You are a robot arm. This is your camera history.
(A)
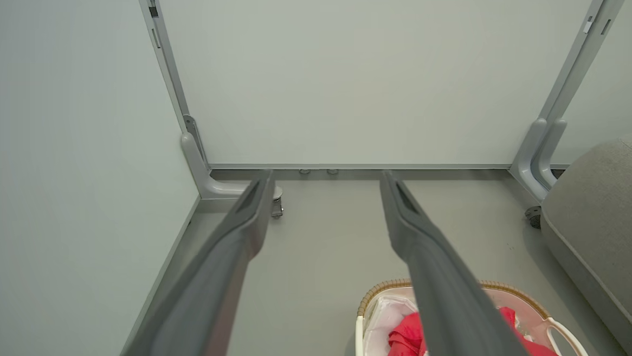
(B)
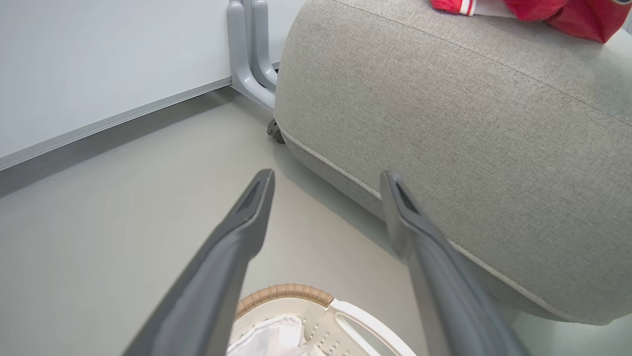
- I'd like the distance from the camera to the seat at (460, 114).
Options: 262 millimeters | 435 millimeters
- 262 millimeters
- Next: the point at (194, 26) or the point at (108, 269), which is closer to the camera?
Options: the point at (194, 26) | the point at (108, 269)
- the point at (108, 269)
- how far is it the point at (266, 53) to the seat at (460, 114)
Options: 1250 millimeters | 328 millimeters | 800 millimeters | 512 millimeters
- 512 millimeters
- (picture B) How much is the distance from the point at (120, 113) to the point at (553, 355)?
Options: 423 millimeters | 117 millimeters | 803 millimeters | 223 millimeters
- 803 millimeters
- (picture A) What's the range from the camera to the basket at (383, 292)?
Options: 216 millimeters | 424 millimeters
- 424 millimeters
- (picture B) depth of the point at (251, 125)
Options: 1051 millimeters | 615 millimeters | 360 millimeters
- 615 millimeters
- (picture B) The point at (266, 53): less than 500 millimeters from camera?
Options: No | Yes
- No
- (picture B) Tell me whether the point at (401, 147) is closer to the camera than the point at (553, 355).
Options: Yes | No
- Yes
